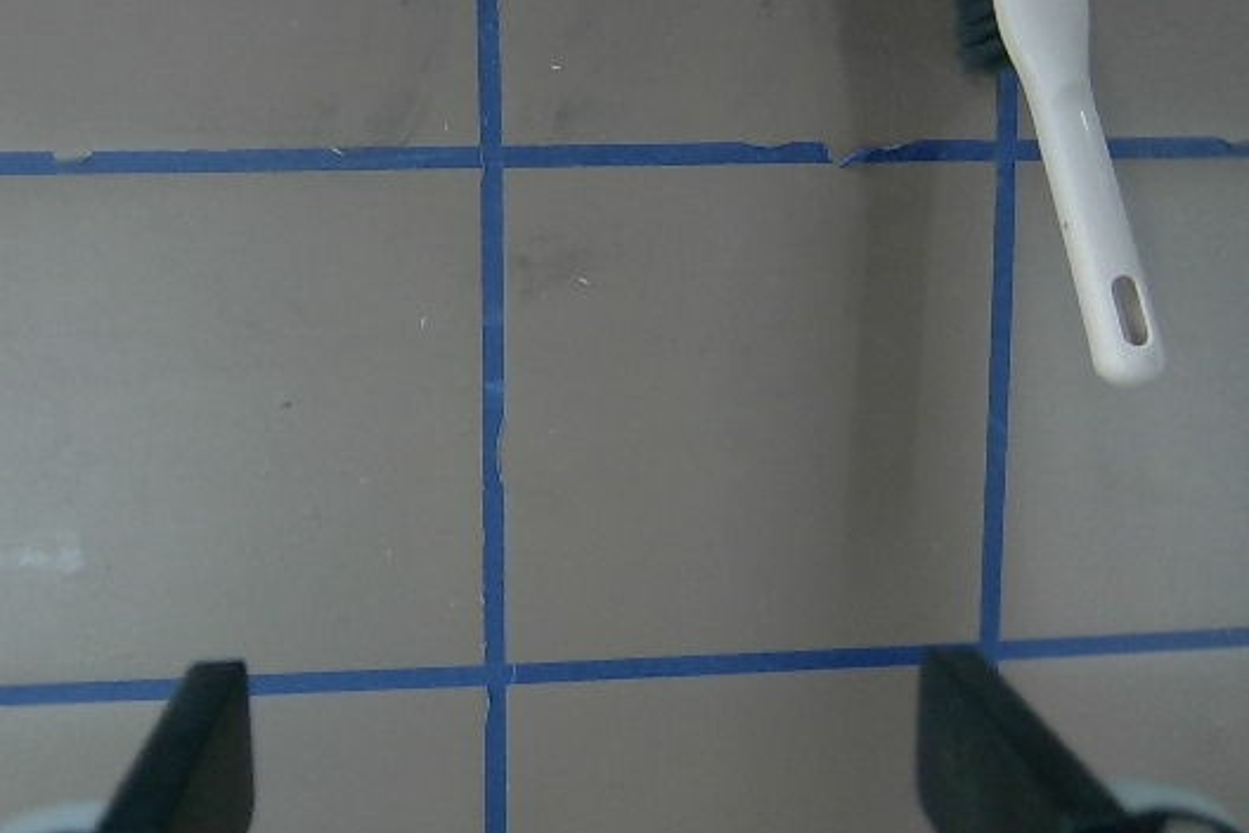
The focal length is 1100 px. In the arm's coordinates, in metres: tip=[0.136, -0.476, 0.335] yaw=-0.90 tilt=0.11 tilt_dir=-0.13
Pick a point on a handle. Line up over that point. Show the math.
Handle: pixel (1120, 323)
Going straight down, the gripper lands at: (473, 392)
Gap right in the image ~ 0.249 m
Gap up in the image ~ 0.031 m
Image right, in the arm's axes = (cos(yaw), sin(yaw)) = (cos(-0.90), sin(-0.90)) = (0.622, -0.783)
Image up, in the arm's axes = (-sin(yaw), cos(yaw)) = (0.783, 0.622)
Move = gap right * image right + gap up * image up = 0.249 * (0.622, -0.783) + 0.031 * (0.783, 0.622) = (0.179, -0.176) m
Goal = tip + move = (0.136, -0.476) + (0.179, -0.176) = (0.315, -0.652) m
Distance to move = sqrt(0.179**2 + (-0.176)**2) = 0.251 m
Lined up already (within 0.02 m)? 0.251 >= 0.02, so no
